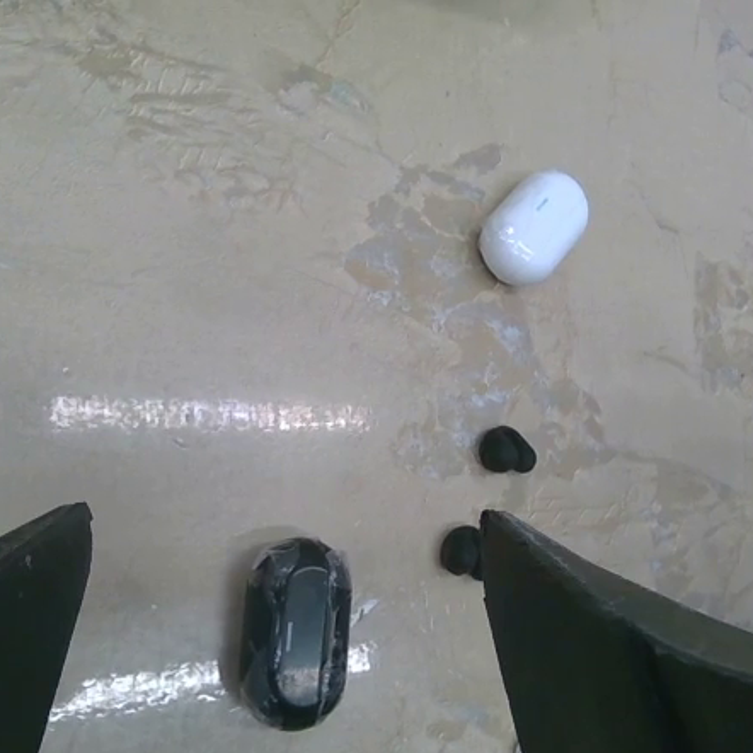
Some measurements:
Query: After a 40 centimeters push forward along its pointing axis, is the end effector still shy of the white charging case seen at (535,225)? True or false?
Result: false
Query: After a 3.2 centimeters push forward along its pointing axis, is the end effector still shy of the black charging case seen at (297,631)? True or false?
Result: false
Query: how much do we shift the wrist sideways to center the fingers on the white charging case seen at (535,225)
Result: right 10.8 centimeters
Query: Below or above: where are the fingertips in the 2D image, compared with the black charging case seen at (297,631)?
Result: above
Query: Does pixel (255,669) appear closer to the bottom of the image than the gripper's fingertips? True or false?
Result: true
